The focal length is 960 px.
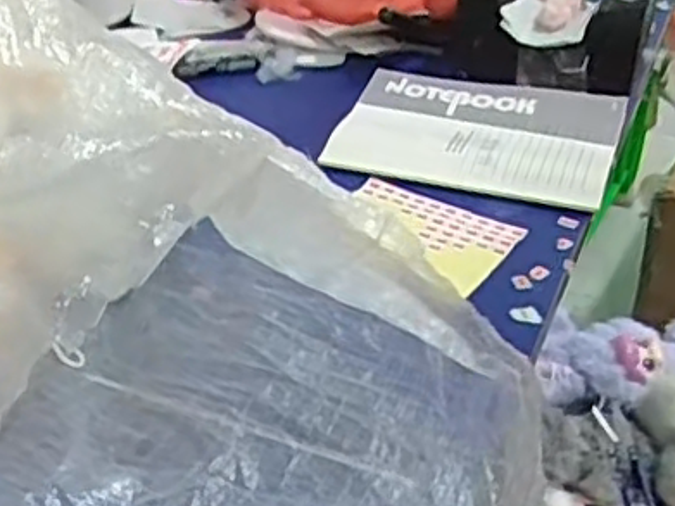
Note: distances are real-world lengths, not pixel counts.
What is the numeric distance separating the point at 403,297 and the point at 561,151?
0.302 m

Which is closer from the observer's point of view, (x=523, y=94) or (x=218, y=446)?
(x=218, y=446)

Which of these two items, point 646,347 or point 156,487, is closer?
point 156,487

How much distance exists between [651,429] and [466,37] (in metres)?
0.375

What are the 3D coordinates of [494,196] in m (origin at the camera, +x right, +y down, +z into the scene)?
(0.107, -0.039, 0.667)

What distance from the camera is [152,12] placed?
3.035 feet

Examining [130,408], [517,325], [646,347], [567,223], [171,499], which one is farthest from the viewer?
[646,347]

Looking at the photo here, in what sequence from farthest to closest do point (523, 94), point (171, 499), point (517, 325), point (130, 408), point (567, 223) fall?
point (523, 94), point (567, 223), point (517, 325), point (130, 408), point (171, 499)

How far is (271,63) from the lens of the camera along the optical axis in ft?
2.736

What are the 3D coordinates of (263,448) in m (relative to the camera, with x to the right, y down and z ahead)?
(-0.037, 0.096, 0.469)

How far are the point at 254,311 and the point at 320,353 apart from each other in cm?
4.6

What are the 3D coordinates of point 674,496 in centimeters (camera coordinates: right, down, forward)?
(27.7, 20.2, 81.7)

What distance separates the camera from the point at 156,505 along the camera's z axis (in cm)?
43.8

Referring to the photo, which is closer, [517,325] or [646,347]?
[517,325]

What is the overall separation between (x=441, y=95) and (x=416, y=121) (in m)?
0.036

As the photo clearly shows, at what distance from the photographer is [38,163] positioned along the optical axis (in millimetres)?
414

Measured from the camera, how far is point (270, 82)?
0.829m

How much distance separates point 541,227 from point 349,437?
0.237 metres

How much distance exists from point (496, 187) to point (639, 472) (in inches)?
12.23

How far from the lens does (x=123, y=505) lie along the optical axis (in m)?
0.437

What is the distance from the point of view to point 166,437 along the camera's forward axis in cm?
47.0

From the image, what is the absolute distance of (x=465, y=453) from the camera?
1.519ft

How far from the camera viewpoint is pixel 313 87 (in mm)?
836
